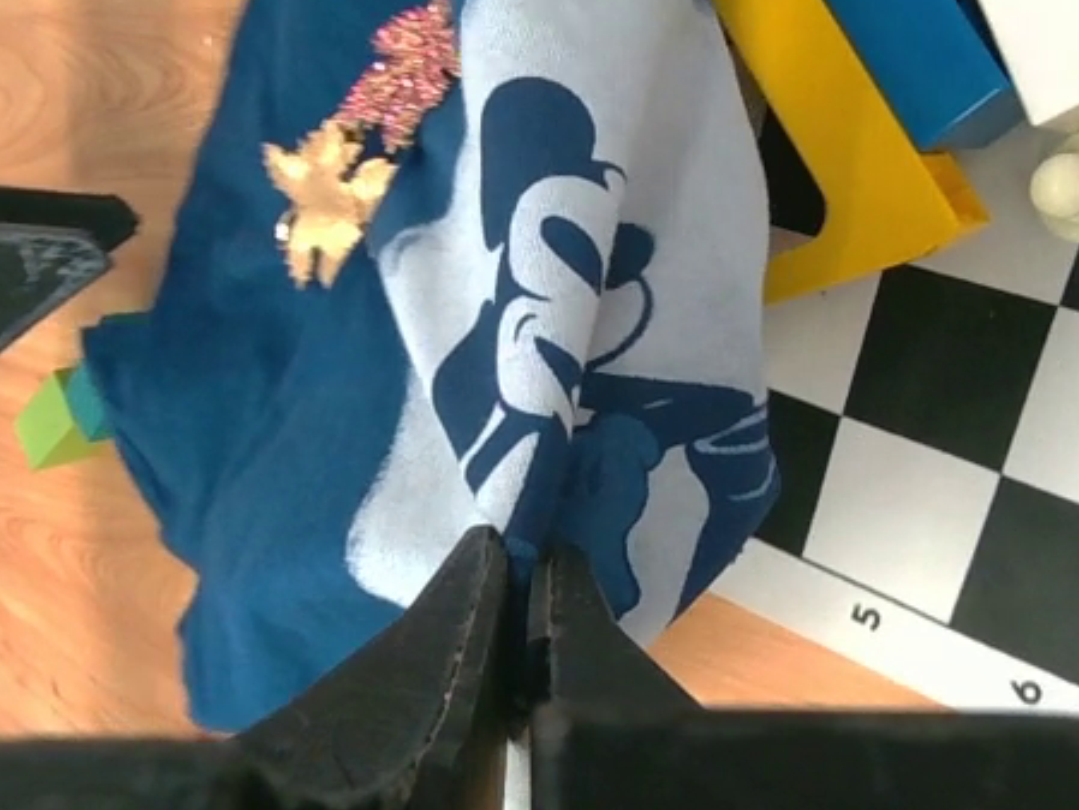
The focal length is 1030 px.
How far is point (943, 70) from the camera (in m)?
0.183
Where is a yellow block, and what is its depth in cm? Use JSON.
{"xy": [904, 207], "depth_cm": 19.5}
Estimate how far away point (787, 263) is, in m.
0.215
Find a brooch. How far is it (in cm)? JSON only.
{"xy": [332, 181], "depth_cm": 26.3}
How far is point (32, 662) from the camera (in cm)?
53.0
